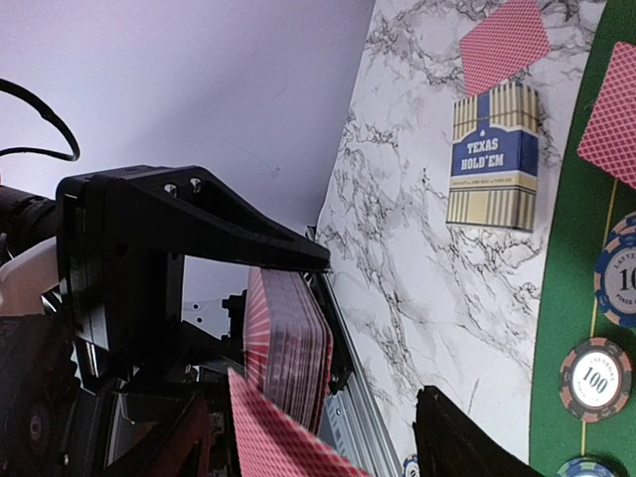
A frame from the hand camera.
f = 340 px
(1) What move do the gripper fingers need, in their own frame, to reach the small striped box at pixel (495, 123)? No need to be exact.
Solution: 4 inches right, 3 inches up and 5 inches forward in the gripper frame.
(2) How far does the arm still need to advance before the fingertips are even with the red card at pixel (509, 40)? No need to be exact.
Solution: Roughly 7 inches ahead of the tips.
(3) Does reaching the red card at pixel (509, 40) mean moving the hand left or right?
Solution: Going by the photo, right.
